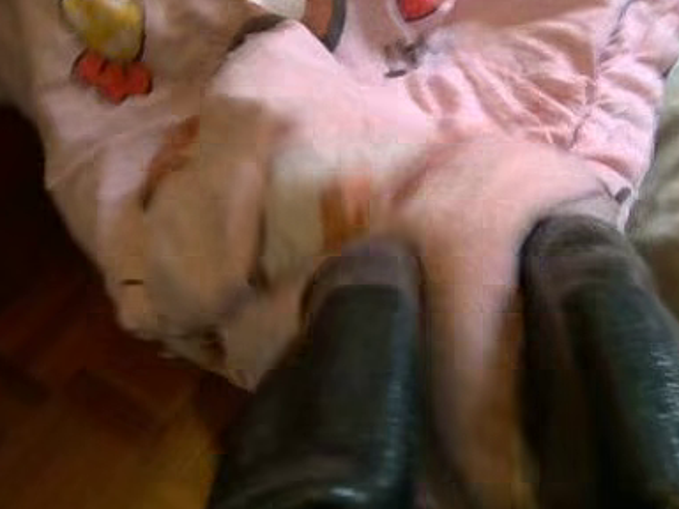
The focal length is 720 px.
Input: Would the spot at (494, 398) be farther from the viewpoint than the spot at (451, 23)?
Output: no
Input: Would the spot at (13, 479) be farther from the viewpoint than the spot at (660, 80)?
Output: yes
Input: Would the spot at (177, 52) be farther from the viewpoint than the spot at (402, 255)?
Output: yes
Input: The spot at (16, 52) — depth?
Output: 63.0 centimeters
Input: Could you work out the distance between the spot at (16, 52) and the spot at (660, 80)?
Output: 52.9 centimeters
